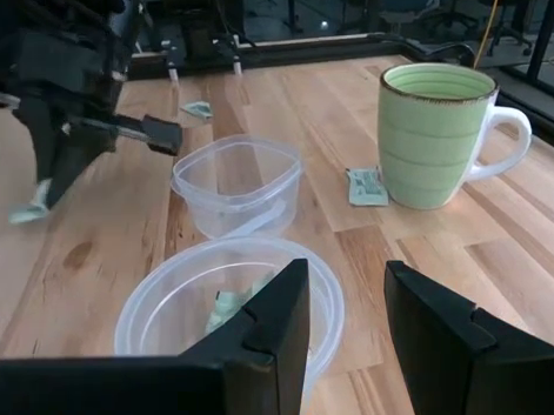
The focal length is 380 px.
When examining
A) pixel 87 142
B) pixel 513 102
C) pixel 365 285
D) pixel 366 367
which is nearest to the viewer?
pixel 366 367

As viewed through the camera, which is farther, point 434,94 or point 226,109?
point 226,109

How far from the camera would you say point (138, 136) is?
0.34 metres

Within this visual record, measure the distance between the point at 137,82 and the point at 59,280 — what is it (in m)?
0.45

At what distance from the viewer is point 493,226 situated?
0.29 metres

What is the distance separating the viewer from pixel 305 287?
89 mm

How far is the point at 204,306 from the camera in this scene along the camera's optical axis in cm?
22.8

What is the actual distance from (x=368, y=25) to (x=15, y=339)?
3.08 m

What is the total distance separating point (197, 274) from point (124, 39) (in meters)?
0.24

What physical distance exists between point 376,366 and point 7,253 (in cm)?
28.9

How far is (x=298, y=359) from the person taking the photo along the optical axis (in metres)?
0.08

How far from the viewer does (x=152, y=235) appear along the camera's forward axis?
318mm

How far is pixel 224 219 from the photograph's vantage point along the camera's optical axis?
10.38 inches

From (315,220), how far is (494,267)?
0.461 ft

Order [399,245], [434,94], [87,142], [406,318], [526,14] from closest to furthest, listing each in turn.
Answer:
[406,318]
[399,245]
[434,94]
[87,142]
[526,14]

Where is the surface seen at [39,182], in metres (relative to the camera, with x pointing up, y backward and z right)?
(0.020, -0.331, -0.194)

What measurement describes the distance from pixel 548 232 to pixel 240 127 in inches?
13.72

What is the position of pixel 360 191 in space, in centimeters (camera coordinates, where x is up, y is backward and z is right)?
(1.5, -34.1, 7.6)

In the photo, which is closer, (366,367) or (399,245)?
(366,367)

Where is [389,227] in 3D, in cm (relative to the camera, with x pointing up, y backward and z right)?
(-1.6, -30.0, 9.2)

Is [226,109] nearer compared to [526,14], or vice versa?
[226,109]

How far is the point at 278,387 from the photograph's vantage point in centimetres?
6.1

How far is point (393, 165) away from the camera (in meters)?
0.30
